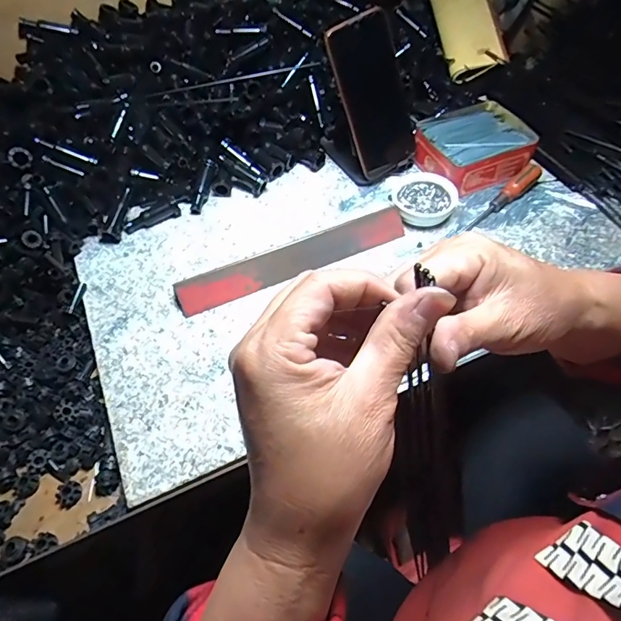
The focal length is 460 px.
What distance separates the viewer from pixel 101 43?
60.7 centimetres

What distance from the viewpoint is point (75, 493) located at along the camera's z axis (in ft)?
1.286

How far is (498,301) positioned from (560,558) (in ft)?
0.589

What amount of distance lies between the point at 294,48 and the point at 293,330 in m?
0.587

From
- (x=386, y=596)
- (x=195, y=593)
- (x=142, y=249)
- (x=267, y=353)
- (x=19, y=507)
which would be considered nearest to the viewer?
(x=267, y=353)

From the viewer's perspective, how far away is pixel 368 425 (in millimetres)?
169

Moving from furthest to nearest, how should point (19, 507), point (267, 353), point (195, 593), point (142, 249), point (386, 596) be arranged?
1. point (142, 249)
2. point (386, 596)
3. point (19, 507)
4. point (195, 593)
5. point (267, 353)

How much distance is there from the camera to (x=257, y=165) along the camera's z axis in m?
0.590

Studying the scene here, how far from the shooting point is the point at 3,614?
35.2cm

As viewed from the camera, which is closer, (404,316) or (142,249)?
(404,316)

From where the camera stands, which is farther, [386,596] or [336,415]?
[386,596]

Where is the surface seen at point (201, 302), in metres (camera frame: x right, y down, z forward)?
(-0.114, -0.009, 0.476)

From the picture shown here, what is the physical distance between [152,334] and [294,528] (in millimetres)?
341

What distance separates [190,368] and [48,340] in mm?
173

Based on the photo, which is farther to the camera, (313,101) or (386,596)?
(313,101)

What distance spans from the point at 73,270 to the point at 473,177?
0.479m

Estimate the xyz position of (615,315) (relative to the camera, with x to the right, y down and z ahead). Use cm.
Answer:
(17.9, 0.3, 26.7)

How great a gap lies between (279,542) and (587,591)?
200mm

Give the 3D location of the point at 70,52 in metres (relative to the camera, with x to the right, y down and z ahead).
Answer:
(-0.314, -0.338, 0.597)

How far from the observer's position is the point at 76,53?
59.5 centimetres

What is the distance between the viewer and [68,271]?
51.3cm

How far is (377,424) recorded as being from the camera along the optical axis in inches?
6.73

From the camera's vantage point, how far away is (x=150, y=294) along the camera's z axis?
0.494m
